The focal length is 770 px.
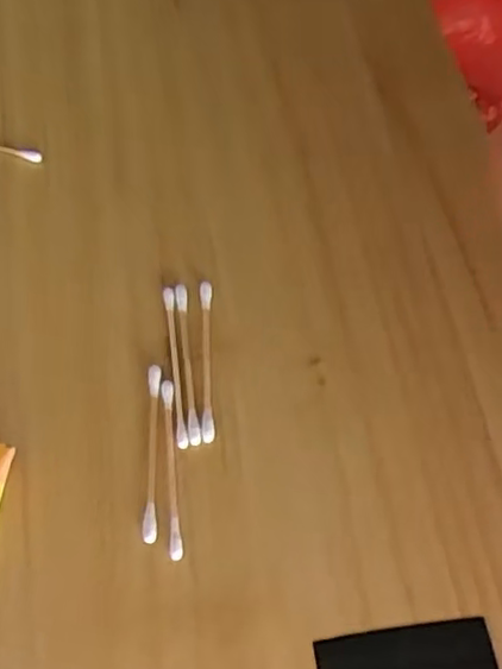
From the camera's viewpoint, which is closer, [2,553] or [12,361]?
[2,553]

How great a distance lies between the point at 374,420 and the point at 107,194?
158mm

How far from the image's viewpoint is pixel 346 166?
1.204 ft

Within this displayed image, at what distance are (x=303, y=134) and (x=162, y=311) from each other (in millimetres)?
117

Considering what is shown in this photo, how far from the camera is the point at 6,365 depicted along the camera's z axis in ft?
1.016

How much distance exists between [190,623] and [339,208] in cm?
19.3

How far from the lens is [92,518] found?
0.276 metres

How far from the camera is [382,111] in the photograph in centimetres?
38.3

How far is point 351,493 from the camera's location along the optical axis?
285 millimetres

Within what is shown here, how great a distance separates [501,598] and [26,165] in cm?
27.4

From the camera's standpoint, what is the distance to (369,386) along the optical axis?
308mm

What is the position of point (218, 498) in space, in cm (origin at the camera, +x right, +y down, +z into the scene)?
(-1.2, 6.1, 28.1)

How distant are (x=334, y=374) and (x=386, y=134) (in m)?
0.130

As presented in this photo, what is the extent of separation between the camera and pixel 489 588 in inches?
10.49

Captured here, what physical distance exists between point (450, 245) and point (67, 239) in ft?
0.544

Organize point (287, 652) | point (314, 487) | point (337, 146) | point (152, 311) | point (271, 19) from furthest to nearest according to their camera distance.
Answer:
point (271, 19) → point (337, 146) → point (152, 311) → point (314, 487) → point (287, 652)

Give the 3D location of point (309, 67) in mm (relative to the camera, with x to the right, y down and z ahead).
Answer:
(28, -131, 404)

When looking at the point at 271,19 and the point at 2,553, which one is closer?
the point at 2,553

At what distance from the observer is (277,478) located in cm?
28.6

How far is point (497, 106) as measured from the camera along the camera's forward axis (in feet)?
3.712

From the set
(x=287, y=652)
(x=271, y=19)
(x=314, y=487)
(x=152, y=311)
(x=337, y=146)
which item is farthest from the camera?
(x=271, y=19)

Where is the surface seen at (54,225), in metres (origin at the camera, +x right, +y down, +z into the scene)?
(-0.088, -0.049, 0.345)

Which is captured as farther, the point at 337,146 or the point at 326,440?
the point at 337,146
